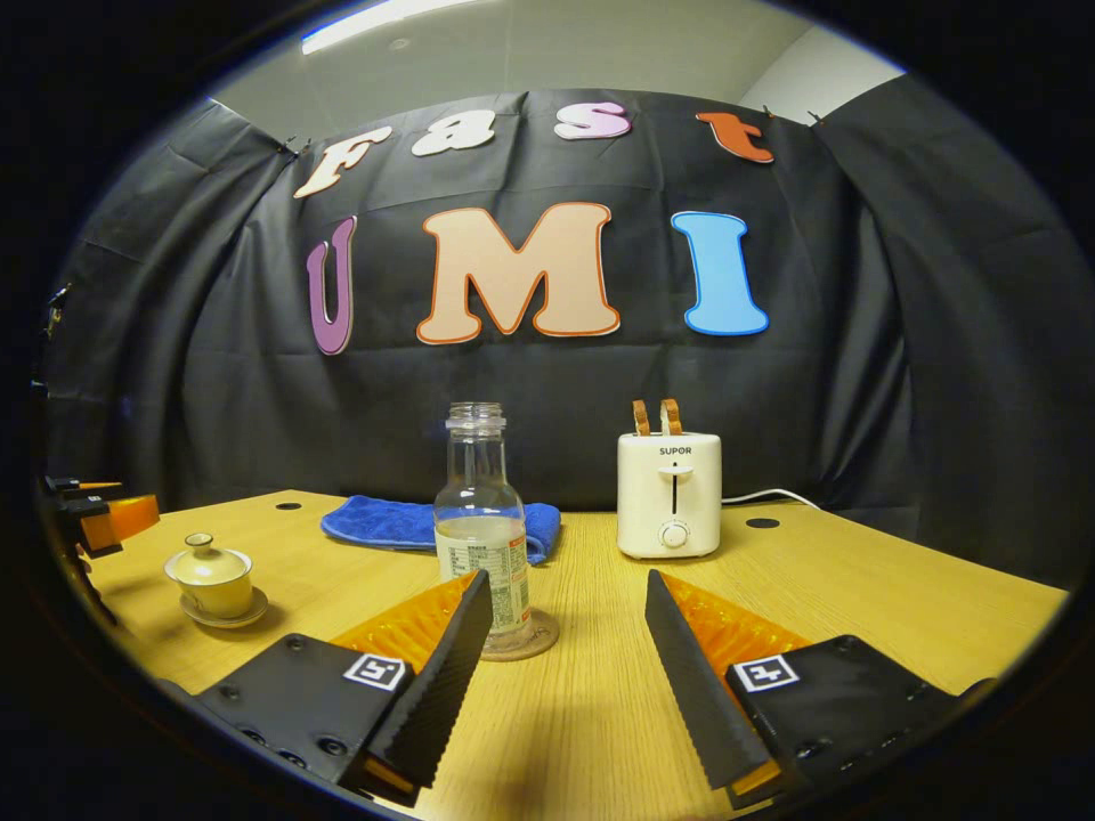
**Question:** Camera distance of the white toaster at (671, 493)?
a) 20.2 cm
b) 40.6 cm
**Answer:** b

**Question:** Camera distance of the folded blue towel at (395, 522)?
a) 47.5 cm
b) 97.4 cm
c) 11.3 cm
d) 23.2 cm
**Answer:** a

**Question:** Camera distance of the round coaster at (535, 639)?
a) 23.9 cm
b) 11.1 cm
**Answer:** a

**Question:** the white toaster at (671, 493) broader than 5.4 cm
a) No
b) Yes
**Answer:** b

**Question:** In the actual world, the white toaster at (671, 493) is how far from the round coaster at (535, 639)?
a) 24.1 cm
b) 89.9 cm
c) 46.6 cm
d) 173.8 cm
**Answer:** a

